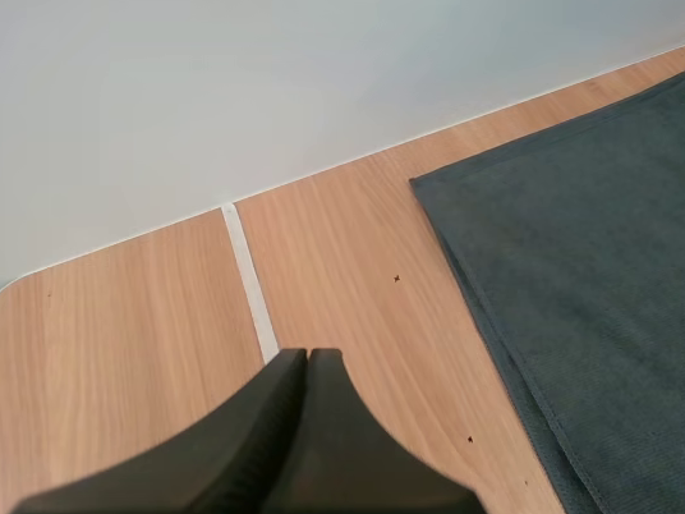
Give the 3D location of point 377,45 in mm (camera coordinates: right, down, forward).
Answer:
(23, -141, 326)

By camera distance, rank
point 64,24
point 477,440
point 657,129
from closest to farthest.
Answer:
1. point 64,24
2. point 477,440
3. point 657,129

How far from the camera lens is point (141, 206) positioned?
390 millimetres

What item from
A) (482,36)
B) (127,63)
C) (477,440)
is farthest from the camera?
(482,36)

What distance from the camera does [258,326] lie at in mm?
368

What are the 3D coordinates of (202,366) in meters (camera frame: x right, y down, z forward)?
(-0.100, 0.078, 0.361)

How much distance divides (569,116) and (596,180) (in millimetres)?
71

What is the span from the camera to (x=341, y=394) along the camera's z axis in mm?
97

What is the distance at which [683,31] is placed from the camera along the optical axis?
1.358 ft

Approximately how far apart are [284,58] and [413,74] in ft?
0.335

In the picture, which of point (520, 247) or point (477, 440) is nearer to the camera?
point (477, 440)

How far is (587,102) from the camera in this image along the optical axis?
41.9 centimetres

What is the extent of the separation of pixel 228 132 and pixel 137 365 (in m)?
0.181

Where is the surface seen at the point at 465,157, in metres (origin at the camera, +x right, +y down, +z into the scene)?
(0.103, -0.083, 0.411)

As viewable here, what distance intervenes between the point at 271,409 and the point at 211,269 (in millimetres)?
321

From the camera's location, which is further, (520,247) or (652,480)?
(520,247)

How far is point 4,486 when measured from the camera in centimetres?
34.3

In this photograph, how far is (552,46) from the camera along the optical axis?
380 mm

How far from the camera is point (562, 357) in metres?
0.323

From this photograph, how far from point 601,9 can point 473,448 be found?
33.2cm

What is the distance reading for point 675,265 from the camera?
1.118 ft

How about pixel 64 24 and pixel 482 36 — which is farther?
pixel 482 36

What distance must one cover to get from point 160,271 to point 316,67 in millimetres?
201
